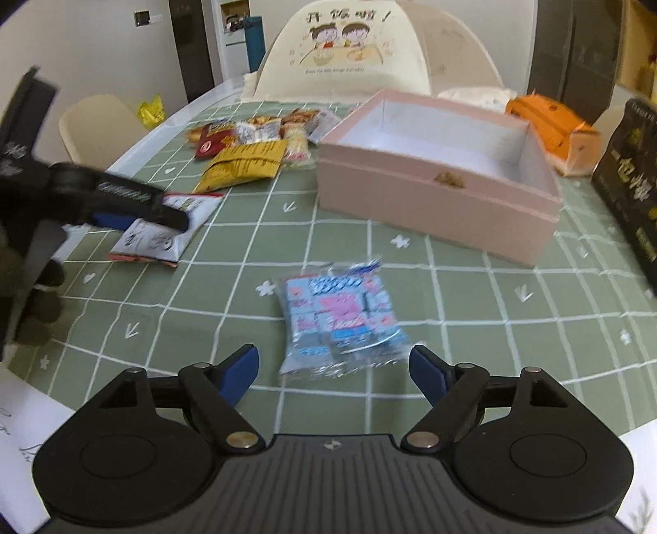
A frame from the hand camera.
**Question:** Distance from the blue snack packet near (340, 316) to the pink box near (435, 205)? Roughly is fine.
**Answer:** Approx. 5 in

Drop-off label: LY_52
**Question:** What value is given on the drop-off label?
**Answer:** The drop-off label is LY_52.

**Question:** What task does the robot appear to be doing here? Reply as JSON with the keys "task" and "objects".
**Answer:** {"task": "probably picking up snack packets and putting them in the box", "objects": ["snack packets", "open box"]}

**Question:** Find the difference in distance from the camera, the surface at (251, 269) versus the spot near (472, 349). Roughly is fine.
**Answer:** Approx. 2 in

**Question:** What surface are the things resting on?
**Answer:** A table with a green checked cloth.

**Question:** How far from the camera would you say the blue snack packet near (340, 316) is? Roughly is fine.
**Answer:** Approx. 7 in

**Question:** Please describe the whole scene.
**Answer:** A table with a green and white checked cloth holds an open pink box, a blue packet in the middle and a group of colourful snack packets towards the back left. Black gripper jaws with blue parts show at the bottom, and another black gripper or arm reaches in from the left. Pale chairs stand around the table.

